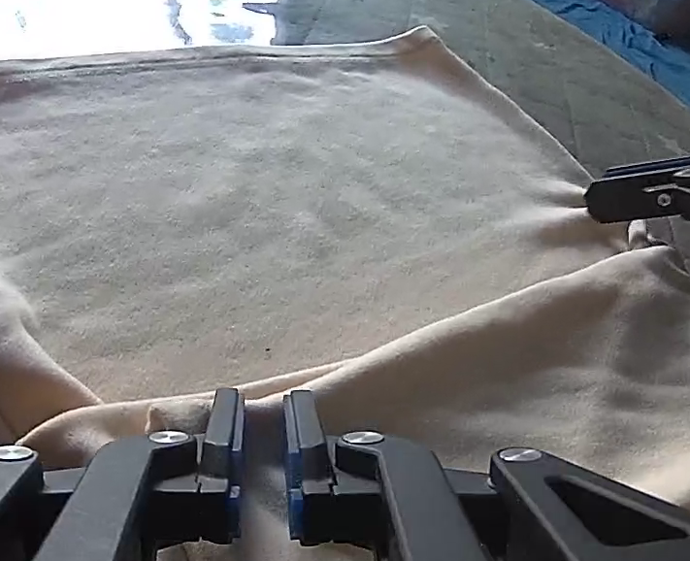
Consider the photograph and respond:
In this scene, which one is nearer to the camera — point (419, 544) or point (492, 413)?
point (419, 544)

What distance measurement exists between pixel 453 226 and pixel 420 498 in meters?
0.189

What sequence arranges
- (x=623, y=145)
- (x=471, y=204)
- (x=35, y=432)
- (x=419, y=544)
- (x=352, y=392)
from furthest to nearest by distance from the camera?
1. (x=623, y=145)
2. (x=471, y=204)
3. (x=352, y=392)
4. (x=35, y=432)
5. (x=419, y=544)

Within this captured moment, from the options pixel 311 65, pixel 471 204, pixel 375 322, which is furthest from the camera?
pixel 311 65

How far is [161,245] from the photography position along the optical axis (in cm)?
22.2

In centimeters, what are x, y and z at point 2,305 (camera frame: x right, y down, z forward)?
(-8.9, 0.7, 17.4)

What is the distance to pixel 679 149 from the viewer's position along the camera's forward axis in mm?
418

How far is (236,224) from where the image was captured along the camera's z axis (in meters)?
0.240

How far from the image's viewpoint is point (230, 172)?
262 mm

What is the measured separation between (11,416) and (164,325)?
5.4 centimetres

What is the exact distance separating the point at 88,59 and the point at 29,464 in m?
0.249

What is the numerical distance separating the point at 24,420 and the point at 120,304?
5.2 cm

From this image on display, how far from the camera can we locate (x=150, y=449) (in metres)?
0.108

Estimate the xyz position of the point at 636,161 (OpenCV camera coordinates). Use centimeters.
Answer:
(16.6, -6.4, 38.2)

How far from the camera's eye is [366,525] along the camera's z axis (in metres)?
0.106

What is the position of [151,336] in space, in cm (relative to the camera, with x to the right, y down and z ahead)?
(-5.3, 1.6, 19.4)

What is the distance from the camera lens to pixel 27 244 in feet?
0.673

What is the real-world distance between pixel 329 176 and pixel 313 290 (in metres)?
0.067

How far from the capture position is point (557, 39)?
51.6 centimetres

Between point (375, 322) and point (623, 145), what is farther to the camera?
point (623, 145)

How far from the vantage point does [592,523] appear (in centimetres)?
9.2

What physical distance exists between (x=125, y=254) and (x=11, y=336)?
5.6 cm

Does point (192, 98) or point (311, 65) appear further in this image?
point (311, 65)
